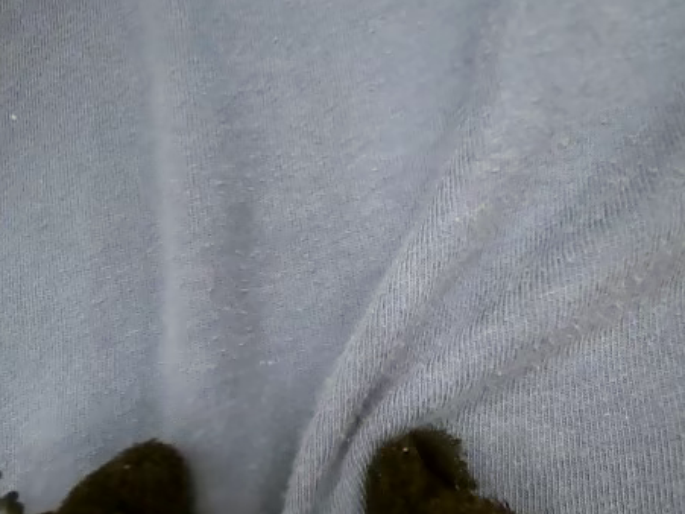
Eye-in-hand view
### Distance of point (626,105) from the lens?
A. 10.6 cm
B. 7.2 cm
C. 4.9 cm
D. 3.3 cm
A

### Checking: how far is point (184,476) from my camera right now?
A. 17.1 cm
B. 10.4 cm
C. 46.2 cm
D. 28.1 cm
B

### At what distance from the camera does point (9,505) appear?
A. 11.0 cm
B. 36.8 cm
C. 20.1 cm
A

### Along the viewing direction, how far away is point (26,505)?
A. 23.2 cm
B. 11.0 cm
B

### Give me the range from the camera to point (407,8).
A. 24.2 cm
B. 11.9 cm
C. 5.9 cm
B

